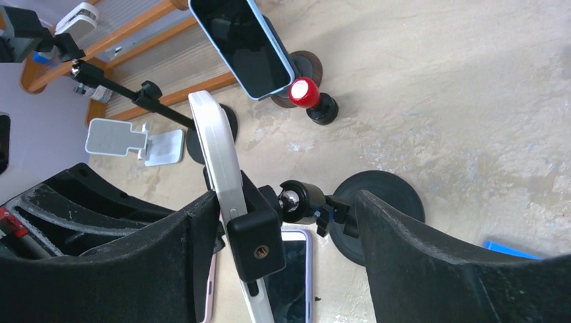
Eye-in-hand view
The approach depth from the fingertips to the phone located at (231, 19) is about 27.5cm.
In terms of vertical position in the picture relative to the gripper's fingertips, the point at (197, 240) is further down.
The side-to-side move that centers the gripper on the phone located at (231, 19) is 7.0cm to the left.
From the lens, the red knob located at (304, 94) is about 34.8cm away.
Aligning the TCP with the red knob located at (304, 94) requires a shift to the right.
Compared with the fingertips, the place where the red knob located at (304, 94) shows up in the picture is higher.
